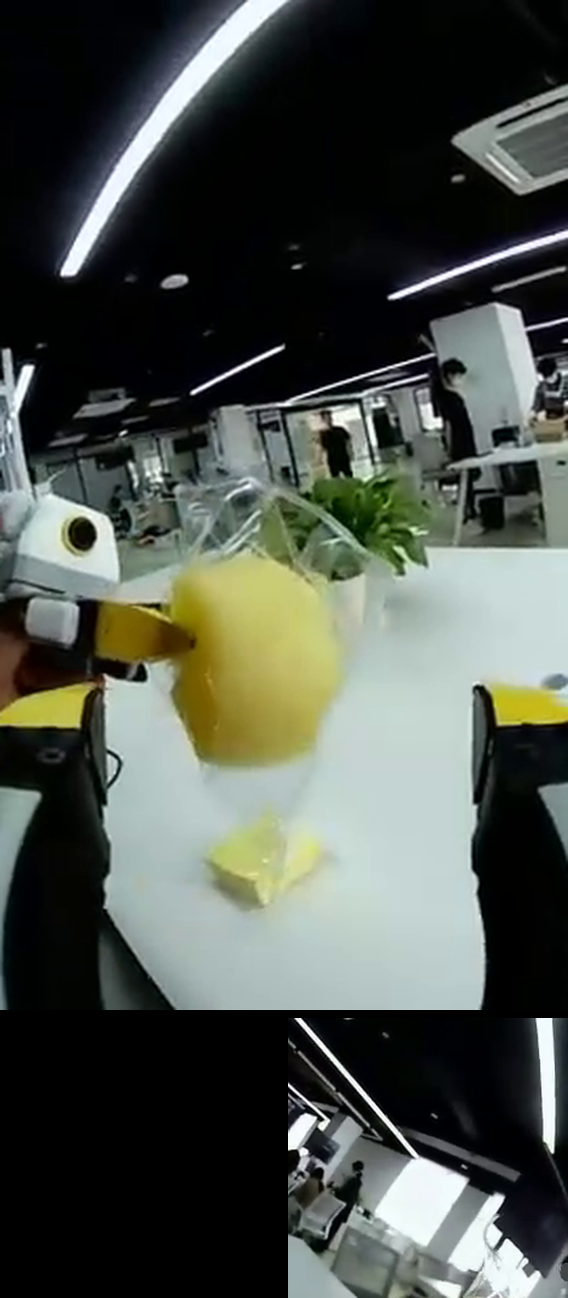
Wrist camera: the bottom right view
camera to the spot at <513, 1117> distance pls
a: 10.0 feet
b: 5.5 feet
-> a
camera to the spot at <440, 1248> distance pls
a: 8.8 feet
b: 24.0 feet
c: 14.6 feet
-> c
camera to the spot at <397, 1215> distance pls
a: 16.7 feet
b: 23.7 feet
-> a
